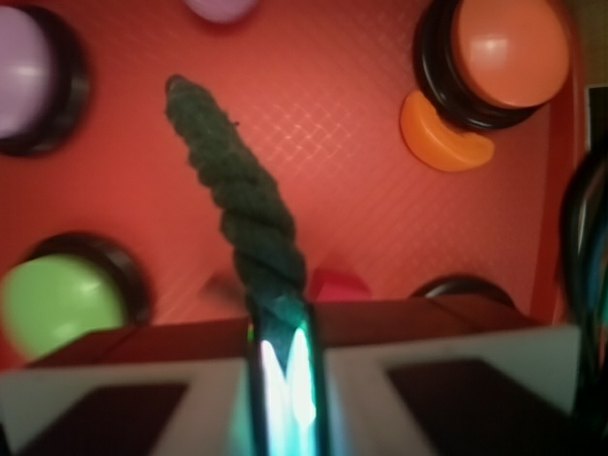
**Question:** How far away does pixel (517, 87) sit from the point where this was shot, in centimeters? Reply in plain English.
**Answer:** Along the camera's viewing axis, pixel (517, 87) is 16.4 cm out.

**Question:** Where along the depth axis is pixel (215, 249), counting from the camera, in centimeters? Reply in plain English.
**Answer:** From where the picture was taken, pixel (215, 249) is about 19.7 cm away.

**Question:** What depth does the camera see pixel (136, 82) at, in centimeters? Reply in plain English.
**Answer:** The z-distance from the camera to pixel (136, 82) is 17.2 cm.

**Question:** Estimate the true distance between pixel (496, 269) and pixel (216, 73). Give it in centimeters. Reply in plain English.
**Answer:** From pixel (496, 269) to pixel (216, 73) it is 22.2 cm.

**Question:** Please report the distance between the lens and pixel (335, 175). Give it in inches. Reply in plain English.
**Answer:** Measured from the camera, pixel (335, 175) is 7.7 in away.

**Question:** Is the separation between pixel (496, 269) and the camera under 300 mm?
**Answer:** yes

